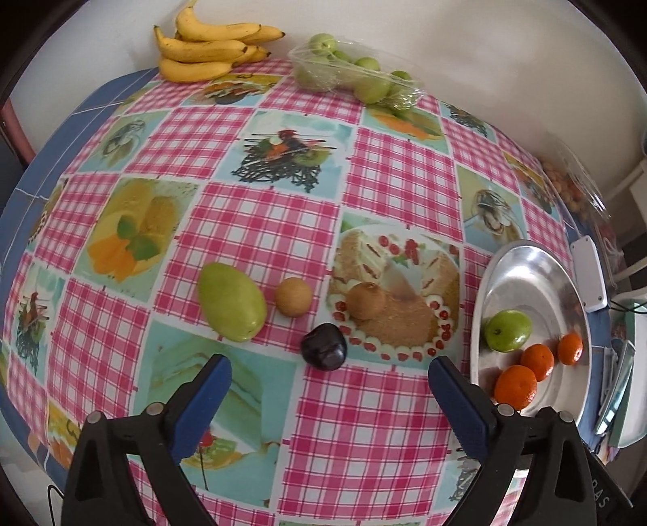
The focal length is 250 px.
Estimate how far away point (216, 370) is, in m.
0.089
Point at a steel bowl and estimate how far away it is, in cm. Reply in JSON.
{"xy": [525, 258], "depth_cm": 19.5}
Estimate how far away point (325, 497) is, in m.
0.126
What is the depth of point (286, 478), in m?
0.128
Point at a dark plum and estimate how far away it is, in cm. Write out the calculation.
Location: (324, 351)
Edges: (307, 363), (343, 334)
Span in pixels = √((343 − 307)² + (363 − 334)²) = 46 px
Actual span ≈ 2.8 cm
Depth = focal length × actual span ÷ span in pixels = 250 × 2.8 ÷ 46 = 15.2 cm
